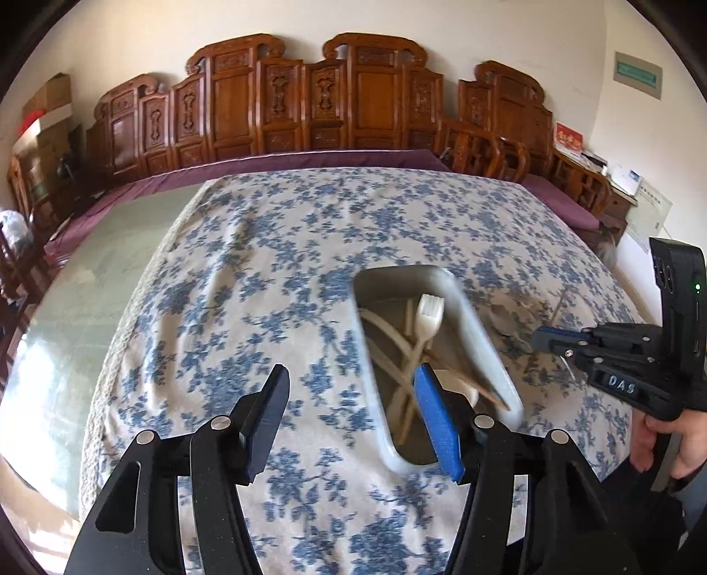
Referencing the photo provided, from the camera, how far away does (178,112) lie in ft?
3.052

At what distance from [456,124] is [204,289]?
121.8 centimetres

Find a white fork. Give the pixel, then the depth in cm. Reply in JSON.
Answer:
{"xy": [431, 309], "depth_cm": 28.3}

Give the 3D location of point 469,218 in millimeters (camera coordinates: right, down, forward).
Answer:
(247, -175, 519)

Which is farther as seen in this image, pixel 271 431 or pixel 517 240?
pixel 517 240

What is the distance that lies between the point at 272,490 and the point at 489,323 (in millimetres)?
315

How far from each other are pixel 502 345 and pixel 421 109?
1310 mm

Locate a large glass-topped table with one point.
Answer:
(89, 309)

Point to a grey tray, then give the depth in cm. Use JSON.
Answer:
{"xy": [400, 271], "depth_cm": 31.0}

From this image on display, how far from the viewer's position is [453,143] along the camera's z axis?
1.059 meters

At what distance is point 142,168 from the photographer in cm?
104.0

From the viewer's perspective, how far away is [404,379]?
0.249 metres

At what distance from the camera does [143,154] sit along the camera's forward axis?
1.000 m

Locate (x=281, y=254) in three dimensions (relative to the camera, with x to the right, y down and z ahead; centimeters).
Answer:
(-10.9, -7.1, 40.1)

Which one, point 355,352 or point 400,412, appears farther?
point 355,352

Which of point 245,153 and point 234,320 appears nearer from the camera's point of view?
point 234,320

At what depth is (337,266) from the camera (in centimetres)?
38.7

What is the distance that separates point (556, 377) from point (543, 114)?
1.755 m

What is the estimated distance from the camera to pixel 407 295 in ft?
1.107

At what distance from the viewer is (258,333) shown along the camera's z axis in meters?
0.300
